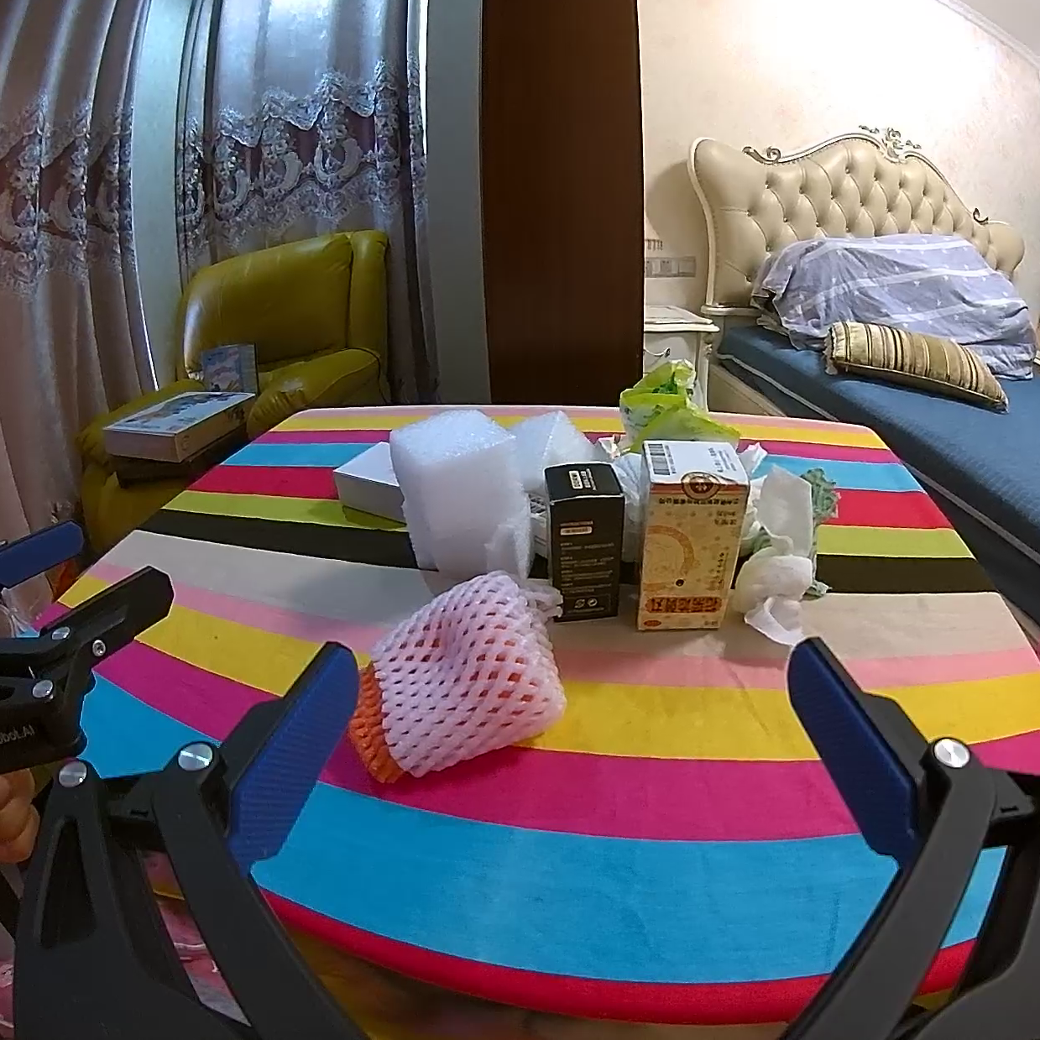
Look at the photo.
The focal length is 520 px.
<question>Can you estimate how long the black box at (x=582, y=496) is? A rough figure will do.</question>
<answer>About 92 mm</answer>
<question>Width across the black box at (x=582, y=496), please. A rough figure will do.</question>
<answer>About 39 mm</answer>
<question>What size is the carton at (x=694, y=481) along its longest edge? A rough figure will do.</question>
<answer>About 108 mm</answer>
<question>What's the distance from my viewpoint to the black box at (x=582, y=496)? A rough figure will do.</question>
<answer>About 266 mm</answer>
